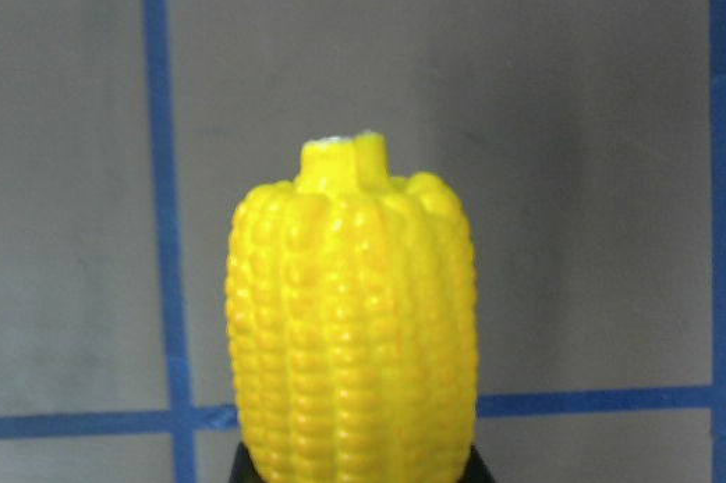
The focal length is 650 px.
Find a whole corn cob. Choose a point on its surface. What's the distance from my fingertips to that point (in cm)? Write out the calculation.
Where the fingertips would meet: at (354, 478), depth ~ 16.0 cm
Whole corn cob: at (351, 295), depth ~ 11.5 cm
Ahead = object depth - fingertip depth = 11.5 - 16.0 = -4.5 cm
Right of the fingertips ~ -0.4 cm
Down from the fingertips ~ -4.9 cm
Straight-line distance = sqrt(ahead**2 + right**2 + down**2) = sqrt((-4.5)**2 + (-0.4)**2 + (-4.9)**2) = 6.7 cm
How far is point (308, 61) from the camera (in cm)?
26.6
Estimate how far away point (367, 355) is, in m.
0.116
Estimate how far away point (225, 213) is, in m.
0.269
